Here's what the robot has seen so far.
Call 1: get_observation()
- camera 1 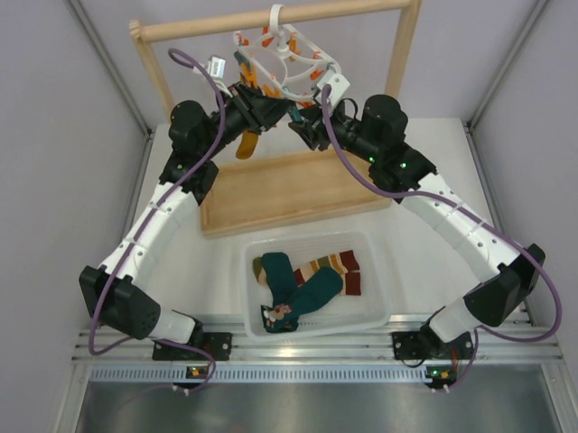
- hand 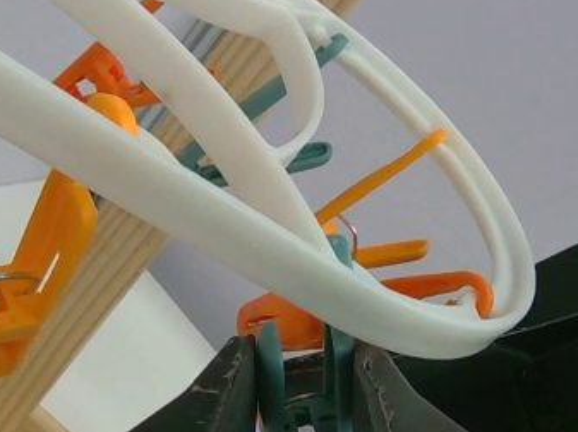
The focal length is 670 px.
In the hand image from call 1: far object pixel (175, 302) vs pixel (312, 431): pixel (175, 302)
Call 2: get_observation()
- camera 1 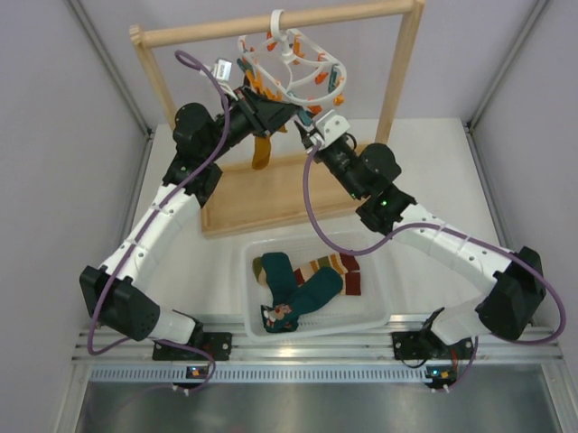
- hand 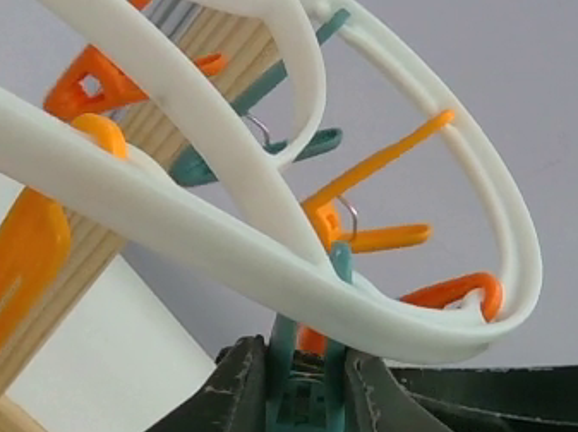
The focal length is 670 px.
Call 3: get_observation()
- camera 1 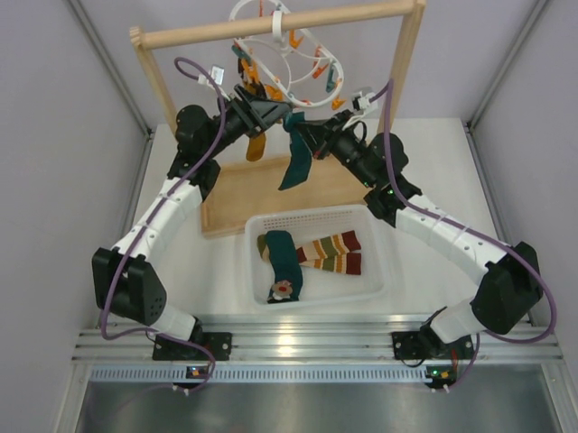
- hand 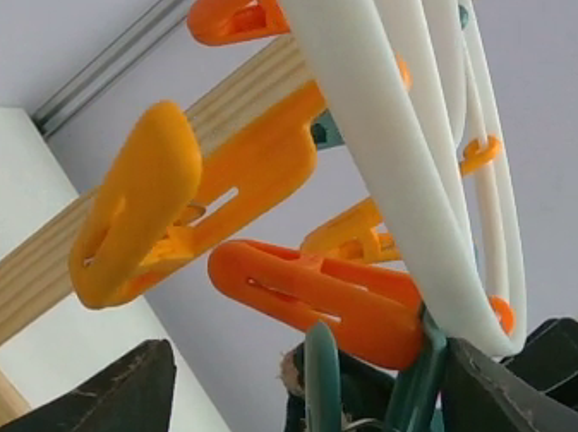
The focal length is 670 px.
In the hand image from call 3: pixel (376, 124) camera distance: 10.5cm
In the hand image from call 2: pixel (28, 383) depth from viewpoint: 64.0cm
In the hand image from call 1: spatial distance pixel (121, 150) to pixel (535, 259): 71.5cm
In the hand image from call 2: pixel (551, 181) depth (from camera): 72.3cm
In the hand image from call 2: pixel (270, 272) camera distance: 11.3cm
